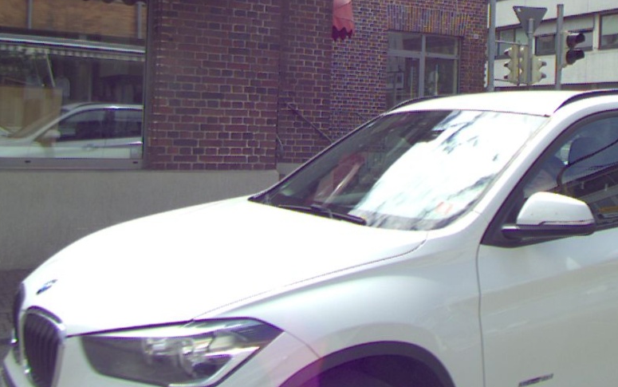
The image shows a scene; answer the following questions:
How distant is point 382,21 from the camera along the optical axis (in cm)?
1654

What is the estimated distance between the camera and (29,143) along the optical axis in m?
7.47

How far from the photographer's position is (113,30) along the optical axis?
13.9 m

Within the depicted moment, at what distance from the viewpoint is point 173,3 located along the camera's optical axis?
7557mm

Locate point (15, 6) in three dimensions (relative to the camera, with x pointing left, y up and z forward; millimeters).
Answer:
(6477, 3975, 17171)

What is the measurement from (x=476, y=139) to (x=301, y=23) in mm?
6019

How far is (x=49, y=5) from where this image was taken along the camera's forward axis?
16.9 m

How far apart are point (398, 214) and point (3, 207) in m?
4.83

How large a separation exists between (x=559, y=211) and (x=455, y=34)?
15095 mm

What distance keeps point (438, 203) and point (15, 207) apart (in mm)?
4796

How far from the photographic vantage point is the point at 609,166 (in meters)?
3.19

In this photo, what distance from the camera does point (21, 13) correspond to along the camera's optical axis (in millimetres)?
17351

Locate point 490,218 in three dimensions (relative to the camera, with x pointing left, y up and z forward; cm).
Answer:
(-70, -9, 304)

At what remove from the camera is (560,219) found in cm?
299

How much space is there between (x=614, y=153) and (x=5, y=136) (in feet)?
21.0

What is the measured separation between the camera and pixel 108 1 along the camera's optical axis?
541 inches

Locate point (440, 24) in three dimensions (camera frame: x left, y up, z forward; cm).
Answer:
(-297, 365, 1731)
